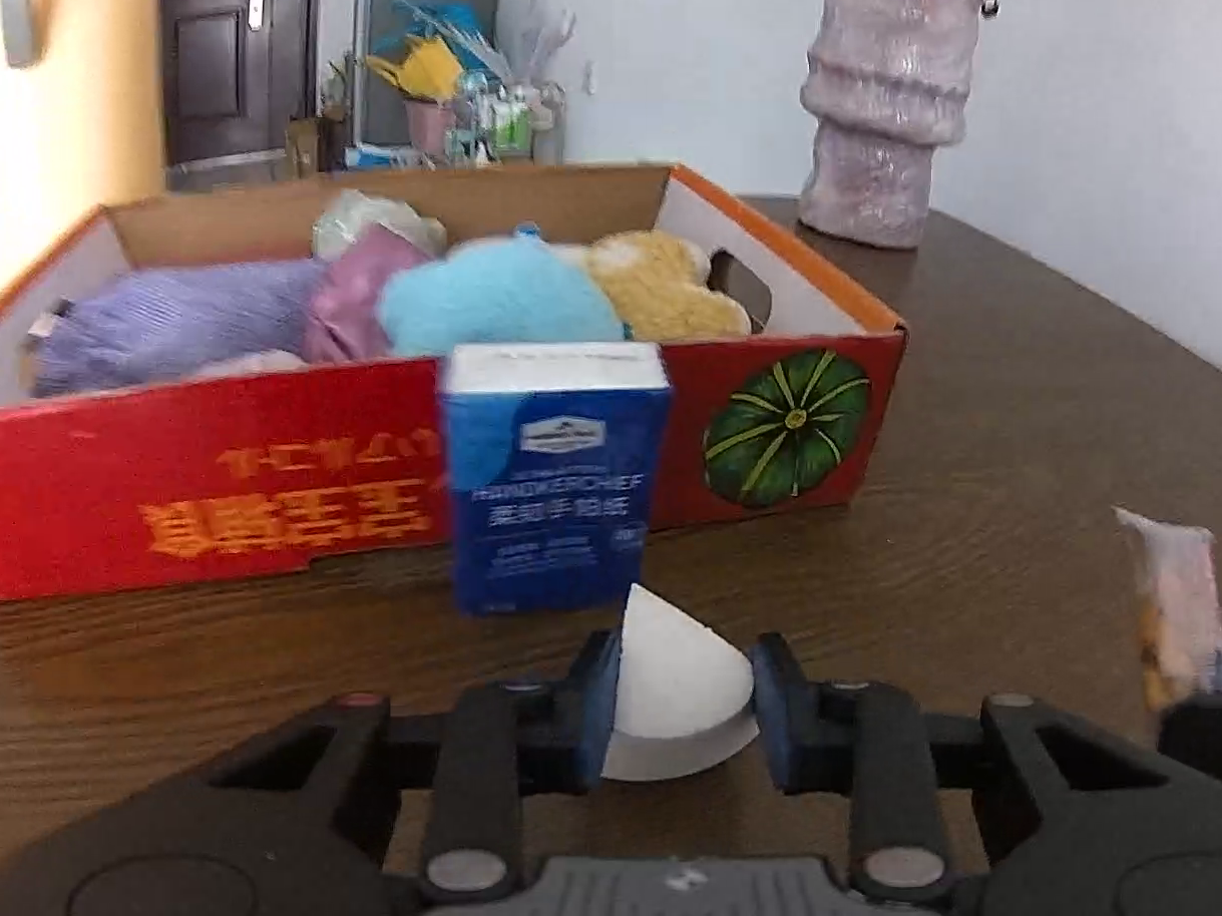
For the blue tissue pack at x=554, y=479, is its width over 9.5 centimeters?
no

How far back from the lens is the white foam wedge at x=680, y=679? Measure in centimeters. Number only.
15.3

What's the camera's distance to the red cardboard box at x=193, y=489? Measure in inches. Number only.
6.8

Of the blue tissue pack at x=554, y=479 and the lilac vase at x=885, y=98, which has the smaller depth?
blue tissue pack

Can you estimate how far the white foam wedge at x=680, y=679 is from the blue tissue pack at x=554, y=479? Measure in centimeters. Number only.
5.9

